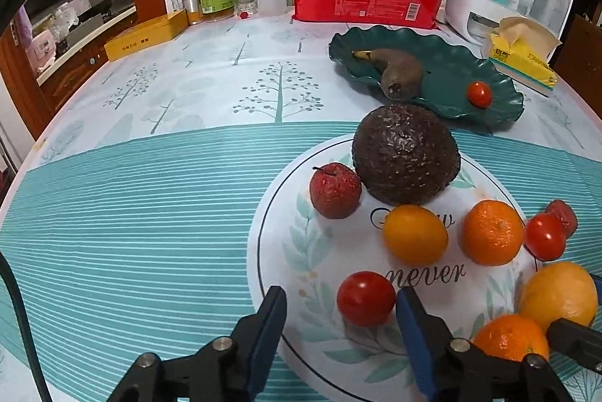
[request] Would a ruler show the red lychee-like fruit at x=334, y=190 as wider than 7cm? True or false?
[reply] False
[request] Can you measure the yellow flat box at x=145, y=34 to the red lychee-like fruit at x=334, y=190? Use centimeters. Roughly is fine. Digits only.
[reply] 56
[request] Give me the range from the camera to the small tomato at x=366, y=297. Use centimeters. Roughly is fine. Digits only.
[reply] 12
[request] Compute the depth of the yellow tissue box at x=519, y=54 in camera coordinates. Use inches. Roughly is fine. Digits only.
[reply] 12
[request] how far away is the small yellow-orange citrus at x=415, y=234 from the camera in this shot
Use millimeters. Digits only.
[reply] 132
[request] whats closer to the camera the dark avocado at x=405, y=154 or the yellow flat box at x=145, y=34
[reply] dark avocado
